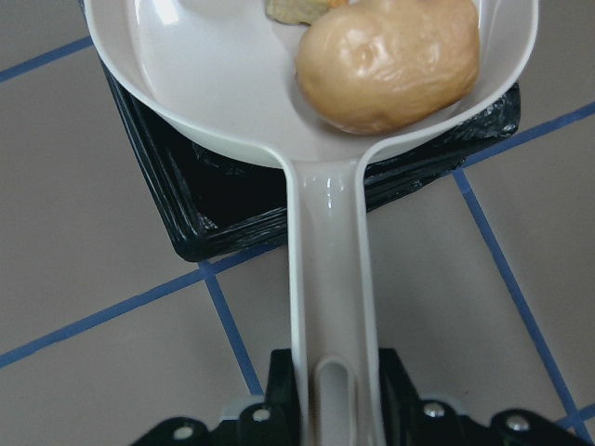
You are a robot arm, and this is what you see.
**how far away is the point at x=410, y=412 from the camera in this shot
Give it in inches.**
Roughly 4.6 in from the viewpoint.

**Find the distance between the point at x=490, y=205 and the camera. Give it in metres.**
Roughly 0.380 m.

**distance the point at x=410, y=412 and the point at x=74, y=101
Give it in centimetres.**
38.8 cm or so.

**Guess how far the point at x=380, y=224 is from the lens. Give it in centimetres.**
The depth is 37.6 cm.

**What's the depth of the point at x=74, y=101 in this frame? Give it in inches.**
It's about 15.1 in away.

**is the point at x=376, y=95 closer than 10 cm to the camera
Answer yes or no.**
no

